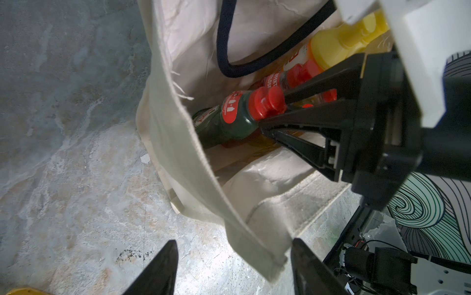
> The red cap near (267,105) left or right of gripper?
Right.
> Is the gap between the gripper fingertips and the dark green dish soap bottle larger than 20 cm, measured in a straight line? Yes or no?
No.
